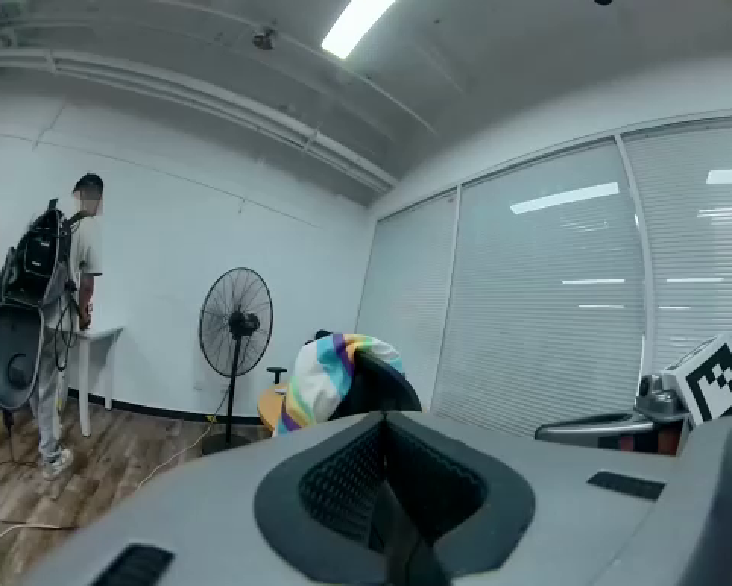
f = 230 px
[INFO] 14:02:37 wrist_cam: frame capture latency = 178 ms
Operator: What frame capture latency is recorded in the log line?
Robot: 178 ms
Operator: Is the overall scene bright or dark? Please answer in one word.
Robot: Bright
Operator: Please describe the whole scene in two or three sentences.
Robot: The photo shows an indoor room with white walls, a wood-look floor and large glass panels with blinds on the right. A person wearing a backpack stands by a white table on the left, and a black pedestal fan stands near the wall. A colourful striped fabric is visible near the centre, with grey and black equipment in the foreground.
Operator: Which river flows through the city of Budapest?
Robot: The Danube
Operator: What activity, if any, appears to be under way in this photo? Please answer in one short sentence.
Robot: A person is standing beside a white table, but the exact task is not clear.
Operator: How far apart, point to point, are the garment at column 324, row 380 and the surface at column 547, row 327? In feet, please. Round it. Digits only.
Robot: 3
